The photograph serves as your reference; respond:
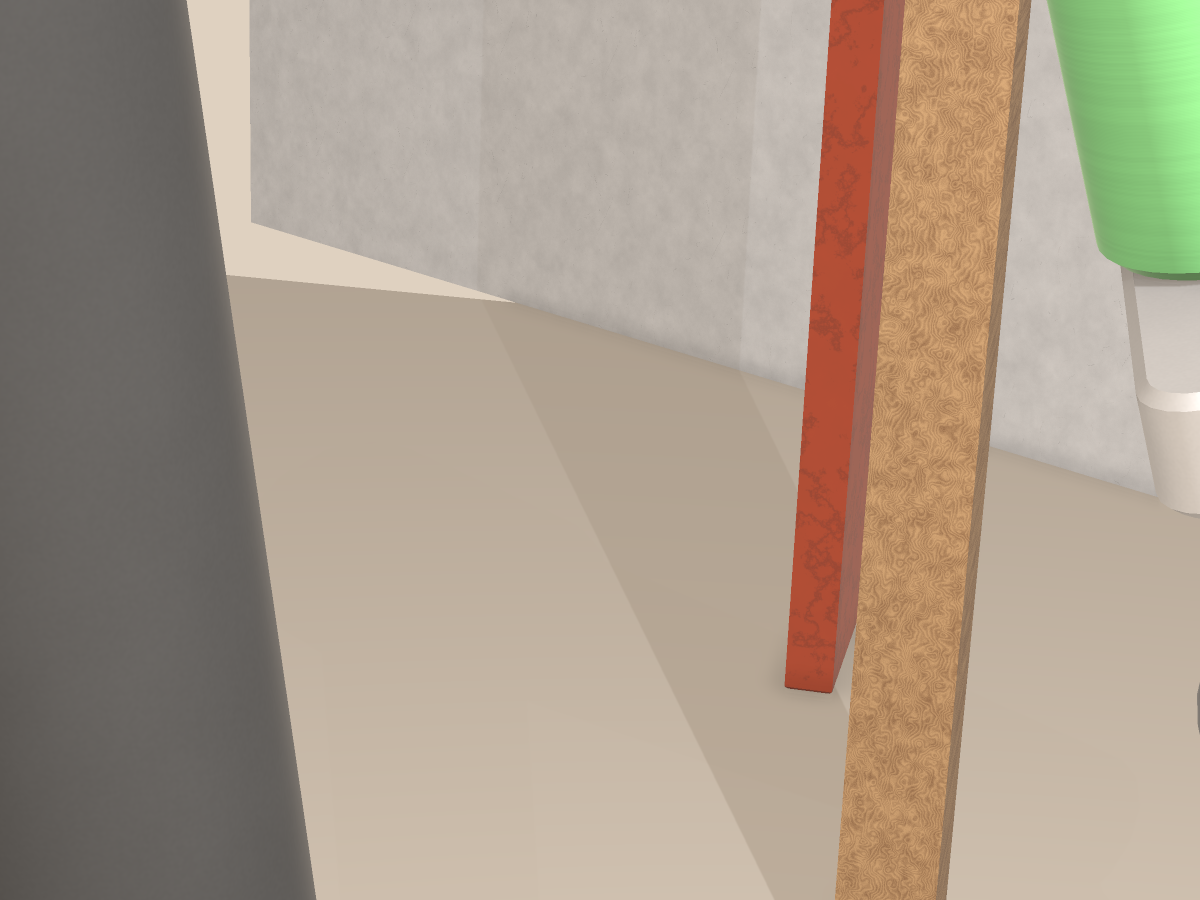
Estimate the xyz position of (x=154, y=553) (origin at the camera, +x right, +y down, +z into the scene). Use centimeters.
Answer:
(-5.6, 1.3, 29.1)

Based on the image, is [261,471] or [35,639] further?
[261,471]

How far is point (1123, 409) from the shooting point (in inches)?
154.40

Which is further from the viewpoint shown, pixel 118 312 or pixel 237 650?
pixel 237 650

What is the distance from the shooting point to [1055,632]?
330.1cm

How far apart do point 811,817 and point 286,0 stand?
10.574 ft

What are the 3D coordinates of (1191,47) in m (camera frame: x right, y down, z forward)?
(0.114, -0.078, 0.445)

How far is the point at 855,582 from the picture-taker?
321.6cm

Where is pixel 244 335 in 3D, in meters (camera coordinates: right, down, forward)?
(-0.718, -0.231, 4.665)

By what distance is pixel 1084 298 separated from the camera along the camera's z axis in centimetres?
393.7

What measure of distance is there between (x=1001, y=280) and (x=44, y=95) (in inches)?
79.14

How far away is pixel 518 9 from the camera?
4.83 metres

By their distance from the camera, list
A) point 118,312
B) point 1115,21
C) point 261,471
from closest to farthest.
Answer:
1. point 118,312
2. point 1115,21
3. point 261,471

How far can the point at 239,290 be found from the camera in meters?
5.02

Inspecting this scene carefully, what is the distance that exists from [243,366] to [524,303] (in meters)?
0.77

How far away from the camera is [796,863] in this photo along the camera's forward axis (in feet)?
8.54

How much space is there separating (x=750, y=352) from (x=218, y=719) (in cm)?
424.5

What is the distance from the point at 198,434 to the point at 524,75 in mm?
4630

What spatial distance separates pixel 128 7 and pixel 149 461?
5.6 cm

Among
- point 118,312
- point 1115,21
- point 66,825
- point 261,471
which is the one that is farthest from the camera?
point 261,471

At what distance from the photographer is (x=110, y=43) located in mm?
269

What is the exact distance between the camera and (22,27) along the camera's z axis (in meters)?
0.26
